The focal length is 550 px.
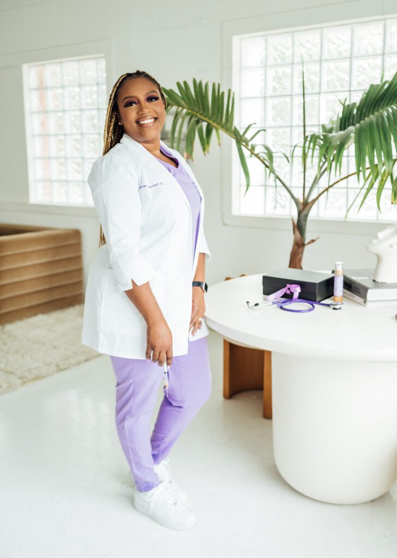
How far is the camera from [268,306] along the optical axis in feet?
6.62

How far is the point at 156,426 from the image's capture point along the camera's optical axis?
2.06m

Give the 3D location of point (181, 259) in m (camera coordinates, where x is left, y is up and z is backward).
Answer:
(0.05, 0.06, -1.76)

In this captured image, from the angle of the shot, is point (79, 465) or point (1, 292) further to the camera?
point (1, 292)

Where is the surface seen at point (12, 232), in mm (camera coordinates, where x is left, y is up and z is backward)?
(1779, 449, -5278)

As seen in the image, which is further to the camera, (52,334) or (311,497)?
(52,334)

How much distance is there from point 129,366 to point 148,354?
0.12m

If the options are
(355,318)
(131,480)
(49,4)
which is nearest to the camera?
(355,318)

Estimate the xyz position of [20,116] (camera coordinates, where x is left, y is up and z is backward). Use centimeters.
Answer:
(175, 159, -539)

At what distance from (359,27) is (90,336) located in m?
2.94

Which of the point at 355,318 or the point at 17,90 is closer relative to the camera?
the point at 355,318

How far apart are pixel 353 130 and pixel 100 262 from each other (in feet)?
4.96

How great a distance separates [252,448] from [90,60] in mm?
3983

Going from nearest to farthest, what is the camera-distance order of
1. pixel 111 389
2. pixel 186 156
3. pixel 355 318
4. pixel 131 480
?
pixel 355 318 < pixel 131 480 < pixel 111 389 < pixel 186 156

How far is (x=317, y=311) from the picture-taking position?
1952 millimetres

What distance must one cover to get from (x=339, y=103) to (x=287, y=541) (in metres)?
2.98

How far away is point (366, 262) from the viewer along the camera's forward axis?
3695 millimetres

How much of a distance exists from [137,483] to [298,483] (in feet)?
1.97

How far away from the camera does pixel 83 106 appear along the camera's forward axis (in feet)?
17.1

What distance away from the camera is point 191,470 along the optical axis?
2.30m

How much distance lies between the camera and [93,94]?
5110 mm

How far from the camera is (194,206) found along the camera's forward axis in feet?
6.12

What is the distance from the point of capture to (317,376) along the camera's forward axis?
1.88 meters
